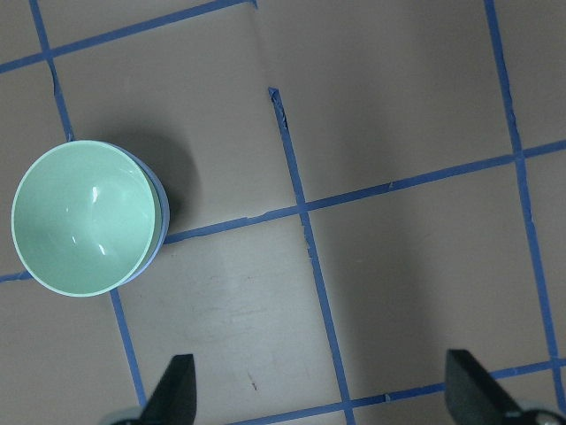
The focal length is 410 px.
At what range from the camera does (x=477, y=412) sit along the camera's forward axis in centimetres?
12.1

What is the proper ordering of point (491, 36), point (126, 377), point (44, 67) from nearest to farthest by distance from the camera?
point (491, 36) < point (44, 67) < point (126, 377)

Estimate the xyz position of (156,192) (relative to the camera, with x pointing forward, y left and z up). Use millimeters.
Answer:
(410, 128, 22)

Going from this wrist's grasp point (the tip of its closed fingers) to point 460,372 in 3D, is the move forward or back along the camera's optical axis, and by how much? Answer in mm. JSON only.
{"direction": "back", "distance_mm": 28}

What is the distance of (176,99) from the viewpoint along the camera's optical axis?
18.20 inches

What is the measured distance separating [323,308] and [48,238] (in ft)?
1.016

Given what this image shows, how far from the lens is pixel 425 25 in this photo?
1.441 ft

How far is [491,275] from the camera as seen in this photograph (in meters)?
0.460

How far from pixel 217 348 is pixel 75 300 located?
0.180 m

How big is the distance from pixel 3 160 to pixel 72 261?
16.0 centimetres

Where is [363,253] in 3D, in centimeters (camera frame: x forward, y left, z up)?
(46.6, -8.8, -4.5)

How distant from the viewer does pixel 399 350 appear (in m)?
0.474

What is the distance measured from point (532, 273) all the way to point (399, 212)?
0.536ft

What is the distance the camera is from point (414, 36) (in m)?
0.441

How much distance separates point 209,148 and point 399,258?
0.816 feet

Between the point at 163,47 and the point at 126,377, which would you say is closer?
the point at 163,47

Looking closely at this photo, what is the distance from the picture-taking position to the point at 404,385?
478 mm

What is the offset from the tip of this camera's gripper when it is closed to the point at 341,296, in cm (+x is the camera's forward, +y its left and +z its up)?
(31.2, -5.3, -3.7)

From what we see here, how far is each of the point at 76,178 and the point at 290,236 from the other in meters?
0.242

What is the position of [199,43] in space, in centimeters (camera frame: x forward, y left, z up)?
(45.5, 9.5, 18.9)

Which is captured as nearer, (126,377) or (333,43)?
(333,43)

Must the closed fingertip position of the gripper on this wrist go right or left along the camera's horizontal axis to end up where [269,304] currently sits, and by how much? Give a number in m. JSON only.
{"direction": "left", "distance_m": 0.031}

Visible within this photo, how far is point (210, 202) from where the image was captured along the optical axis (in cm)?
47.1

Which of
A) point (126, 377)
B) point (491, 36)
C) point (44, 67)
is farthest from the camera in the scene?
point (126, 377)

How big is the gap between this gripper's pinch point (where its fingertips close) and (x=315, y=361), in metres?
0.342

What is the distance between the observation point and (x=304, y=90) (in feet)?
1.487
